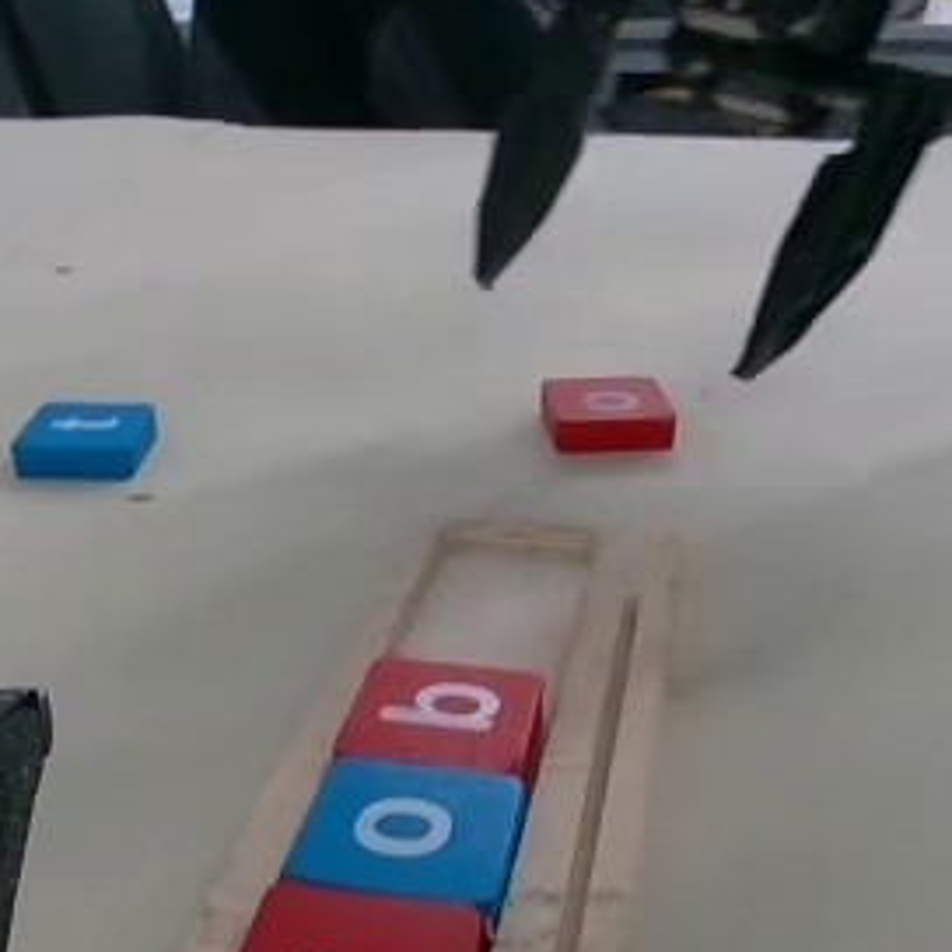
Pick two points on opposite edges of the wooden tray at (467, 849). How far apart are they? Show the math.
True size ≈ 6.7 cm
Opposite edges: (249, 817), (634, 875)
Apparent size = √((634 − 249)² + (875 − 817)²) = 389 px
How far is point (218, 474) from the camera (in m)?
0.382
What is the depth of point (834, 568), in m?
0.330
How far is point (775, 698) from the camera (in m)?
0.281
